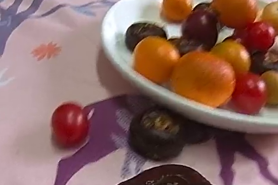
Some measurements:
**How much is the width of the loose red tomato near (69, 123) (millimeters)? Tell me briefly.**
My estimate is 27 millimeters.

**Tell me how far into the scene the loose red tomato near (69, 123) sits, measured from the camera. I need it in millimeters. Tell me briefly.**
Estimated at 201 millimeters.

